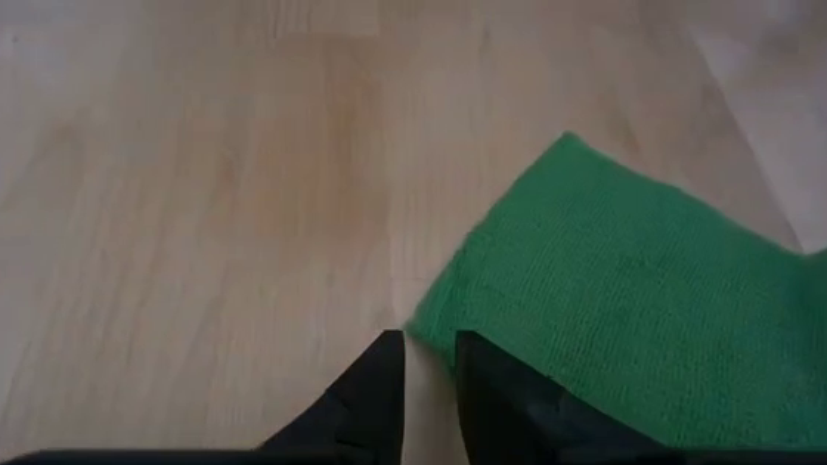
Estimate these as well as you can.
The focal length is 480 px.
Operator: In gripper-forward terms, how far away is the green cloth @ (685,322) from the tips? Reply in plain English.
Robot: In the pointing direction, the distance still to close between the jaws and the green cloth is 1.8 cm.
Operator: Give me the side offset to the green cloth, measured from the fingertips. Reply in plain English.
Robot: The lateral offset of the green cloth from the gripper fingertips is 7.0 cm to the right.
